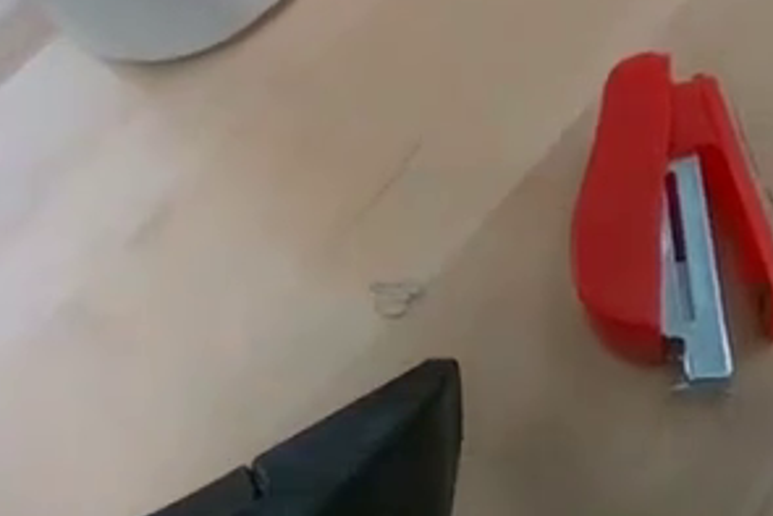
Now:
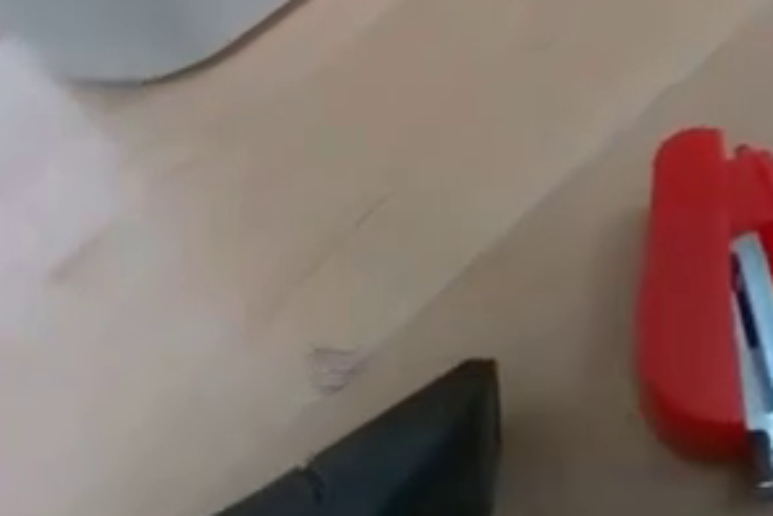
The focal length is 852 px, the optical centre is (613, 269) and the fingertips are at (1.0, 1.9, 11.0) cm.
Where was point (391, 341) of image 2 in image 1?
[450, 265]
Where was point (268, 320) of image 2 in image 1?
[328, 265]
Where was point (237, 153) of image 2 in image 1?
[275, 117]
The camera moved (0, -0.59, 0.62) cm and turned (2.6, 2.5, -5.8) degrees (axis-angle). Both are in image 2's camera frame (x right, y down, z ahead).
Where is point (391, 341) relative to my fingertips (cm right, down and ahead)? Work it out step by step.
Match in image 1: (450, 265)
Lens distortion: small
Without the rotation = (450, 265) rotated by (-2.6, -2.5, 5.8) degrees = (410, 285)
Parallax in y = 285 - 341 = -56 px
Pixels from centre = 285 - 269 = 16 px
Depth = (focal length * move down - pixels from centre * move ahead) / parallax = (852 * (-0.59) - 16 * 0.62) / (-56) = (-502.68 - 9.92) / (-56) = -512.6 / (-56) = 9.2 cm
Right of the camera = (x - centre x) * depth / focal length = (391 - 613) * 9.2 / 852 = -2.4 cm
Down from the camera = (y - centre y) * depth / focal length = (341 - 269) * 9.2 / 852 = 0.8 cm
Offset = (right, down, depth) - fingertips = (-2.4, 0.8, 9.2) - (1.0, 1.9, 11.0) = (-3.4, -1.1, -1.8) cm
Is that point where the fingertips would close? maybe
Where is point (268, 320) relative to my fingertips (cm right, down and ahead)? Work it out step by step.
Match in image 1: (328, 265)
Lens distortion: small
Without the rotation = (328, 265) rotated by (-2.6, -2.5, 5.8) degrees = (286, 273)
Parallax in y = 273 - 320 = -47 px
Pixels from centre = 273 - 269 = 4 px
Depth = (focal length * move down - pixels from centre * move ahead) / parallax = (852 * (-0.59) - 4 * 0.62) / (-47) = (-502.68 - 2.48) / (-47) = -505.16 / (-47) = 10.7 cm
Right of the camera = (x - centre x) * depth / focal length = (268 - 613) * 10.7 / 852 = -4.3 cm
Down from the camera = (y - centre y) * depth / focal length = (320 - 269) * 10.7 / 852 = 0.6 cm
Offset = (right, down, depth) - fingertips = (-4.3, 0.6, 10.7) - (1.0, 1.9, 11.0) = (-5.3, -1.3, -0.3) cm
Is that point where the fingertips would close? no
